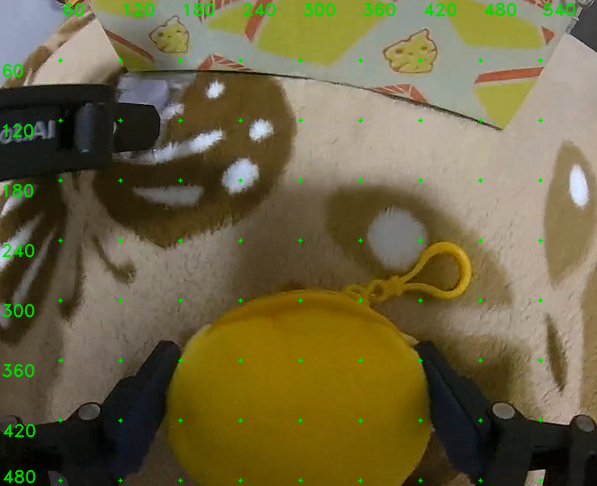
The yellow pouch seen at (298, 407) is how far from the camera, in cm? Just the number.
8.1

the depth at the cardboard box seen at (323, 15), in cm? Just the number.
11.7

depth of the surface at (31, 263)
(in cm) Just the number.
14.8

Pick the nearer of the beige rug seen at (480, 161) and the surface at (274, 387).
surface at (274, 387)

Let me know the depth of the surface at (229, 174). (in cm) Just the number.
15.0

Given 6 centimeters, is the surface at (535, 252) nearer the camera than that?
Nope

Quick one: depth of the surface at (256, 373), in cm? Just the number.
8.5

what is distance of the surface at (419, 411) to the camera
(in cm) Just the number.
8.5

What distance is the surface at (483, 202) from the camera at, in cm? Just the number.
13.6

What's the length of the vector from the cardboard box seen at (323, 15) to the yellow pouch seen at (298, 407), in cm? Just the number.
15.2

